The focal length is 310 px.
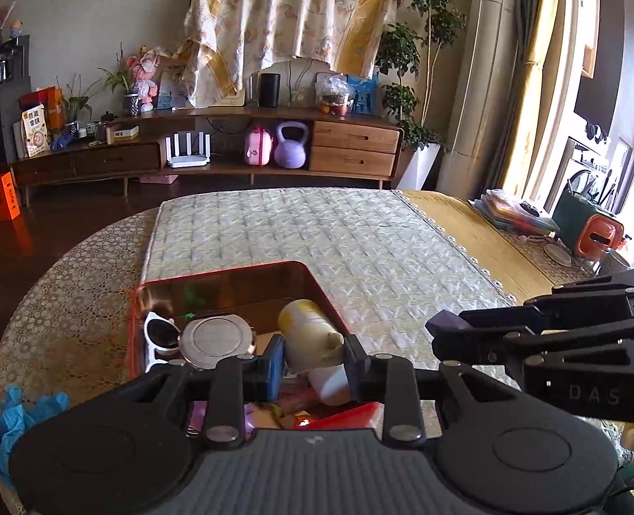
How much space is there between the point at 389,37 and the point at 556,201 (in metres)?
1.49

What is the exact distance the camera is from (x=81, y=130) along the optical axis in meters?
1.42

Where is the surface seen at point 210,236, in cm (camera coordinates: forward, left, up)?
(46.8, 16.5, 3.4)

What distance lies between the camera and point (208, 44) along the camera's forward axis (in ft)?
4.32

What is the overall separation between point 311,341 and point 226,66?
180.0 cm

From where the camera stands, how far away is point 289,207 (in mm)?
578

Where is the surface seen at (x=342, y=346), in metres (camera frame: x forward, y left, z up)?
(0.139, -0.011, -0.041)

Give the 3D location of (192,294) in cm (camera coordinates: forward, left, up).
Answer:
(30.6, 13.0, -3.8)

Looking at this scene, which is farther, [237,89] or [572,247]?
[237,89]

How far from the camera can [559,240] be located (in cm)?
67.1

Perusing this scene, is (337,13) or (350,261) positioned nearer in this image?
(350,261)

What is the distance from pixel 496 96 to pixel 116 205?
2298mm

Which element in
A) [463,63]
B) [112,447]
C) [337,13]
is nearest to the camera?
[112,447]

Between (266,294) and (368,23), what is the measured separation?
184.2cm

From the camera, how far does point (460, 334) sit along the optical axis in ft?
0.45

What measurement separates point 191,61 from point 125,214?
919 millimetres

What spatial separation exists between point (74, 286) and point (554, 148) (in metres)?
2.24

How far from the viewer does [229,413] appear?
0.221ft

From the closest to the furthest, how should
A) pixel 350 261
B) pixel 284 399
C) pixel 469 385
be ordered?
pixel 469 385
pixel 284 399
pixel 350 261

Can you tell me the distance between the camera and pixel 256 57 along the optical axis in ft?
4.75

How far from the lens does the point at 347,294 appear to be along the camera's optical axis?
0.40m

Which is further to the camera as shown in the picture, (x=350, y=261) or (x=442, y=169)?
(x=442, y=169)

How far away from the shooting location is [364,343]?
329 mm
